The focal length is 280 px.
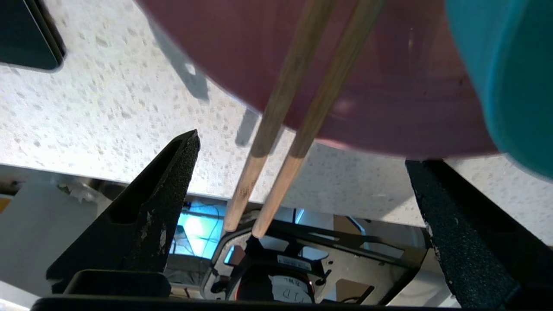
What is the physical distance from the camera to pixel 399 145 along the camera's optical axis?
0.114 metres

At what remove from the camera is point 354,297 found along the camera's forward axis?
1.248 ft

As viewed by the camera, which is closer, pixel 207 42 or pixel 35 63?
pixel 207 42

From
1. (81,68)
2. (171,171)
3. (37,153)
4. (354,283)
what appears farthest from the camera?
(354,283)

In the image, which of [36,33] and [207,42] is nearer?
[207,42]

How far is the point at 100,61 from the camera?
4.95 inches

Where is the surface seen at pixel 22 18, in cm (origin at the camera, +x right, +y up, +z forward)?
(-9.8, 5.4, 10.7)

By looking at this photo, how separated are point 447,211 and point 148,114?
0.146 meters

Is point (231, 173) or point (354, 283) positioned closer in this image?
point (231, 173)

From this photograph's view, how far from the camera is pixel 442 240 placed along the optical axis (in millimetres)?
104

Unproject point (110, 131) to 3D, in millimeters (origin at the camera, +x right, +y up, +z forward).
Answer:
(-98, 16, 162)

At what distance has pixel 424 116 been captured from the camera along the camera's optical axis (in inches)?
4.62

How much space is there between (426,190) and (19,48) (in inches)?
6.99

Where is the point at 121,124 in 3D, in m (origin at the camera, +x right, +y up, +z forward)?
(-0.089, 0.020, 0.157)

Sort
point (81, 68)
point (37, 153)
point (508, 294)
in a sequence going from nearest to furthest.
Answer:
point (508, 294)
point (81, 68)
point (37, 153)

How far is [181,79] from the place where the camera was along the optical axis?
5.18 inches

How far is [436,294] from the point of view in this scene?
0.403m

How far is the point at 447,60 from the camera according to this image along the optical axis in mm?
115

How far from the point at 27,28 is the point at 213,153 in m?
0.099

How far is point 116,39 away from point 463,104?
14.7cm

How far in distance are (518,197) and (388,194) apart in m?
0.095

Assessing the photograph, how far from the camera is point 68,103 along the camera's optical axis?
0.482 feet

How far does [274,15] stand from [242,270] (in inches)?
10.68
